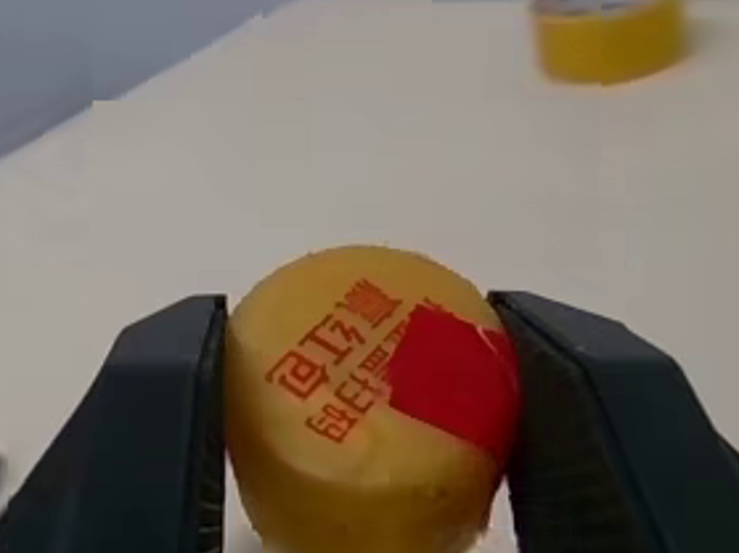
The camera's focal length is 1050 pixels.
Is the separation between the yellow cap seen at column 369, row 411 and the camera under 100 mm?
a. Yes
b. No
a
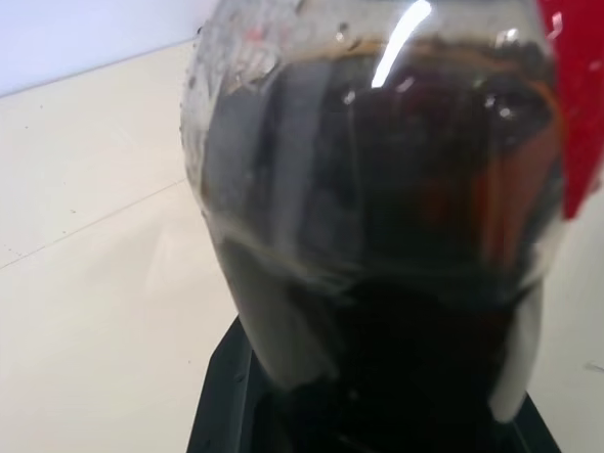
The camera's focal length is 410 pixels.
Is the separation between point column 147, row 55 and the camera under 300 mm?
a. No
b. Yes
a
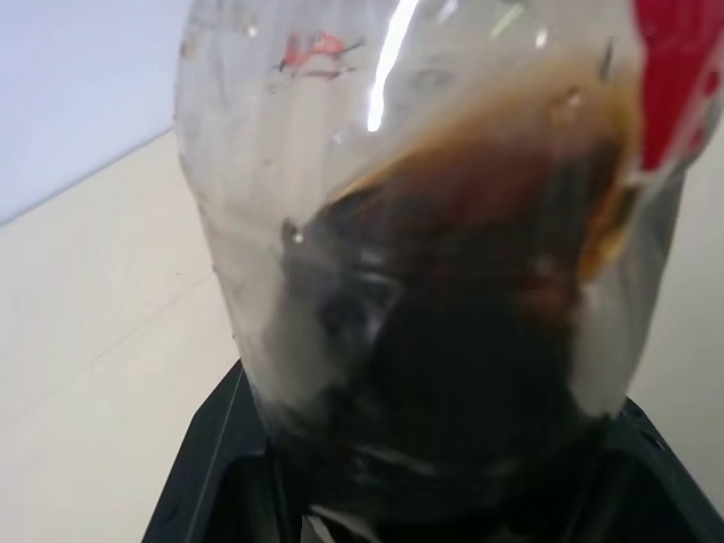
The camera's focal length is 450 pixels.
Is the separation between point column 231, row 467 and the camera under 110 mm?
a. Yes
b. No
a
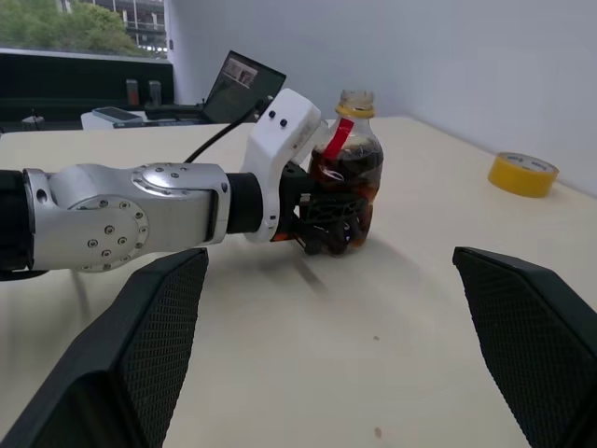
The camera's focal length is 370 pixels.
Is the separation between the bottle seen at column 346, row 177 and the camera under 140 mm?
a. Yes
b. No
b
